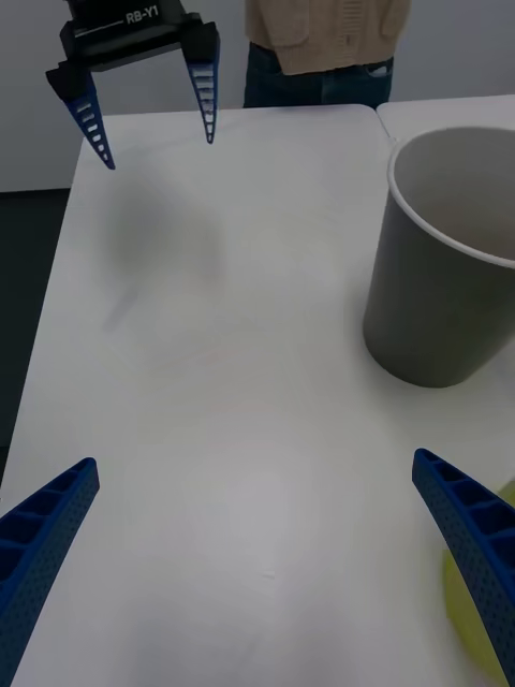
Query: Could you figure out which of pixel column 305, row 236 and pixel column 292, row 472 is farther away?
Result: pixel column 305, row 236
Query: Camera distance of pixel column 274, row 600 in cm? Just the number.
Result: 37.9
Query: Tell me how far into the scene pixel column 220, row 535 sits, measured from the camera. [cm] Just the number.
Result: 40.9
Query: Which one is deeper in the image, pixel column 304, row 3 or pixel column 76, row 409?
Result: pixel column 304, row 3
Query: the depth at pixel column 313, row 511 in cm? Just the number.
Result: 42.5
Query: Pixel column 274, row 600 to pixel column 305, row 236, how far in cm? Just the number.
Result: 49.2
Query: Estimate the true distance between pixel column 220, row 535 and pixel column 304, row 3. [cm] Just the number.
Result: 87.6
